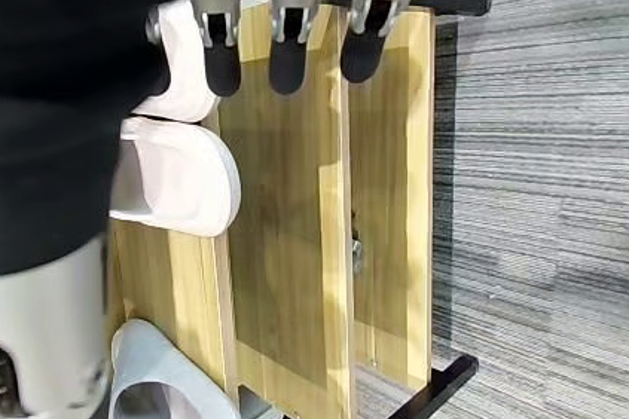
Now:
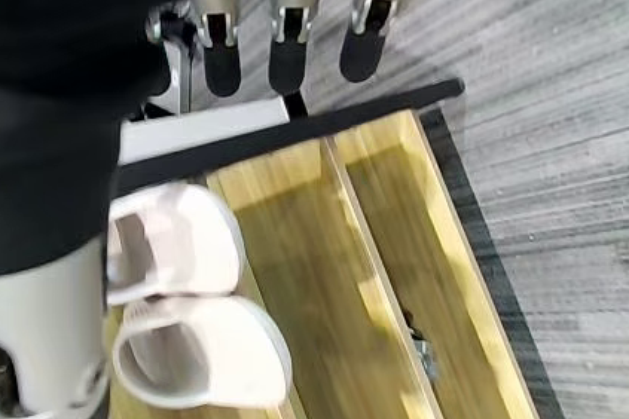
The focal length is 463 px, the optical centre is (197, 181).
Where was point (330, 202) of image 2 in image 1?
[321, 79]
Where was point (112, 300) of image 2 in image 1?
hidden
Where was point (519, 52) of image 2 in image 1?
out of view
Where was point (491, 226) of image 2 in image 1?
[458, 156]
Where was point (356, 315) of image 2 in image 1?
[307, 196]
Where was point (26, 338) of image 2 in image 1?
on the gripper
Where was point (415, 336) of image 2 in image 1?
[353, 235]
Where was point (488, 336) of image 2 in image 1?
[415, 253]
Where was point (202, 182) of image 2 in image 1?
hidden
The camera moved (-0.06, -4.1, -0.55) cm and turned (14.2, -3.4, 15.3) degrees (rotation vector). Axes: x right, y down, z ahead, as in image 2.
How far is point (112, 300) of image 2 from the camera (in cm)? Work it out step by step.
Same point in image 1: hidden, so can't triangulate
Estimated depth ≈ 45.2 cm
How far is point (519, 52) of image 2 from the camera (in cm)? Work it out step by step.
Same point in image 1: out of view, so can't triangulate
Estimated depth ≈ 57.3 cm
